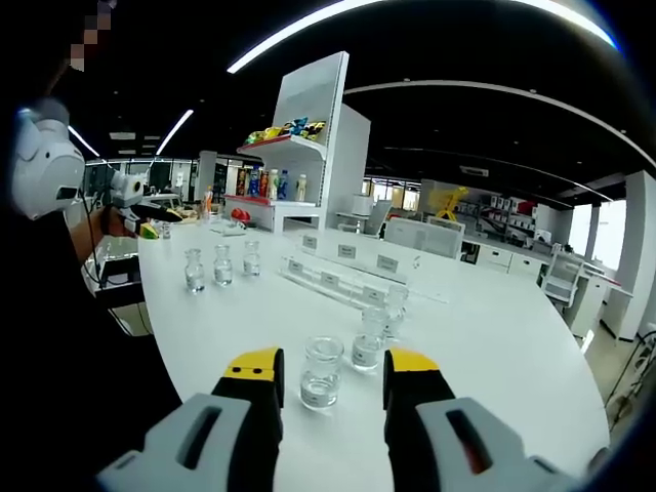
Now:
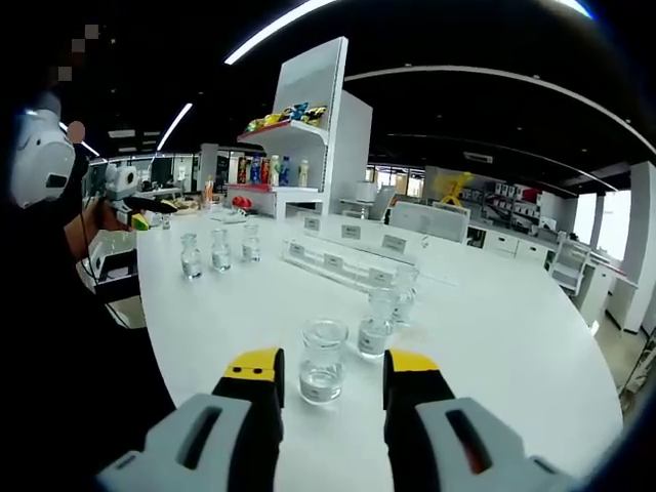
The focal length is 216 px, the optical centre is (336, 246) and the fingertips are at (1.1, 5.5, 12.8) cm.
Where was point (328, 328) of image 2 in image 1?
[327, 345]
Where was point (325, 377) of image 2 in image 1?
[322, 386]
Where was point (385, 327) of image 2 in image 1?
[376, 343]
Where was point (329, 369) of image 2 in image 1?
[326, 379]
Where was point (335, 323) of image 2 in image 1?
[333, 340]
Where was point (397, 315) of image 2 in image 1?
[387, 331]
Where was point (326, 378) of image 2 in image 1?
[323, 387]
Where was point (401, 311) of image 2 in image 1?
[391, 327]
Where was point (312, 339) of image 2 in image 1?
[312, 354]
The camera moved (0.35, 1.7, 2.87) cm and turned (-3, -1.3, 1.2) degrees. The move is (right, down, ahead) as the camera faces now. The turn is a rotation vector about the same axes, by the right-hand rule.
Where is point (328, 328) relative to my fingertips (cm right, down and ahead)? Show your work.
Same point in image 1: (327, 345)
Lens distortion: small
Without the rotation = (327, 345) rotated by (3, 1.3, -1.2) degrees = (334, 332)
Disparity in x = 334 - 328 = 6 px, too small to triangulate
Depth by eye ≈ 17.1 cm
Right of the camera ≈ -0.7 cm
Down from the camera ≈ 6.9 cm
Offset = (right, down, depth) - fingertips = (-0.7, 6.9, 17.1) - (1.1, 5.5, 12.8) = (-1.8, 1.4, 4.3) cm
Between the fingers? no
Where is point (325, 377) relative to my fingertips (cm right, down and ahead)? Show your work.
Same point in image 1: (322, 386)
Lens distortion: too large to triangulate
Depth by eye ≈ 16.9 cm
Right of the camera ≈ -1.0 cm
Down from the camera ≈ 11.9 cm
Offset = (right, down, depth) - fingertips = (-1.0, 11.9, 16.9) - (1.1, 5.5, 12.8) = (-2.1, 6.4, 4.1) cm
Between the fingers? no
